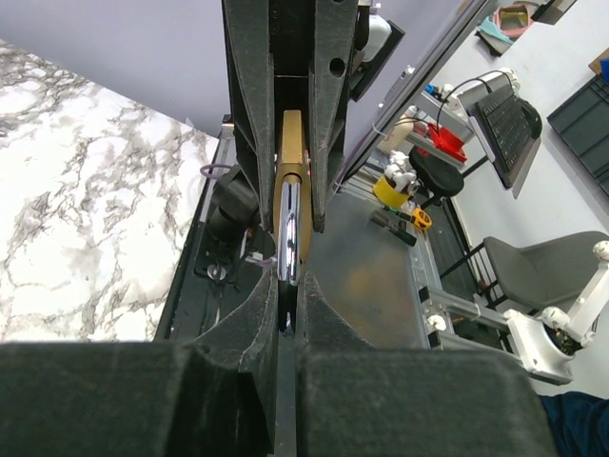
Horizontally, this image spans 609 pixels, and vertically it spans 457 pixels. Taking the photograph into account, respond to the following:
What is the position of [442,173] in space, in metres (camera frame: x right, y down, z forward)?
(0.663, -0.289, 1.812)

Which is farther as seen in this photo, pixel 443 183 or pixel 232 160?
pixel 443 183

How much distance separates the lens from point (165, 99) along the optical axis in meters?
0.79

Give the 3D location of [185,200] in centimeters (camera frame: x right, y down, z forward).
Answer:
(-21.8, -5.8, 66.5)

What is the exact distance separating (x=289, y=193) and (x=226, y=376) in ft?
0.39

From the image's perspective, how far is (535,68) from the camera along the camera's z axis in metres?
2.71

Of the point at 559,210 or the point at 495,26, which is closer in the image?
the point at 559,210

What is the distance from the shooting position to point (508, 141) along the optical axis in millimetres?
632

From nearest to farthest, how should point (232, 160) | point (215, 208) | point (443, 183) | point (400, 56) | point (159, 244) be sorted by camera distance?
point (159, 244) < point (215, 208) < point (400, 56) < point (232, 160) < point (443, 183)

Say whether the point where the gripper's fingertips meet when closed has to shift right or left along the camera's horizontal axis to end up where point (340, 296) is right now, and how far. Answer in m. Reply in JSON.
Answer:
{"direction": "right", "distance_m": 0.070}

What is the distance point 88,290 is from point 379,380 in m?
0.55

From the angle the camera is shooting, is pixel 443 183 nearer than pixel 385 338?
No

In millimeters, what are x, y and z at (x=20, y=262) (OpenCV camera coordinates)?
(-364, 37, 468)

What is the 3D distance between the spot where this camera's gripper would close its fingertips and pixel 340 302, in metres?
0.57

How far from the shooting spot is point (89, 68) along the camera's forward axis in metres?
0.74

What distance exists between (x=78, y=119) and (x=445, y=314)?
83.0 cm

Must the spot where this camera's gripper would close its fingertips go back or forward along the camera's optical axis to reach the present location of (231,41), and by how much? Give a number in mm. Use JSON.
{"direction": "forward", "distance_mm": 30}

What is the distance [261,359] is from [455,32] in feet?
2.49

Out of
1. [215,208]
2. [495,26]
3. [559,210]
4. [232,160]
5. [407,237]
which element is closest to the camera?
[215,208]

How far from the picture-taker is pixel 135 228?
22.89 inches

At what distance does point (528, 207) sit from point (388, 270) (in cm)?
204.4

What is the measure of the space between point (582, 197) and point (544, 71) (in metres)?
1.08

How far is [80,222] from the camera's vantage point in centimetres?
54.0

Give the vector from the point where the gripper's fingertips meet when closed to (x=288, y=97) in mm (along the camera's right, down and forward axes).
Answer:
(-4, -97, 66)

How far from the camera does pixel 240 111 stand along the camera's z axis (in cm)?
20.4

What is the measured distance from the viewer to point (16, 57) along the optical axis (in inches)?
26.16

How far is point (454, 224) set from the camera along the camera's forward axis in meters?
2.97
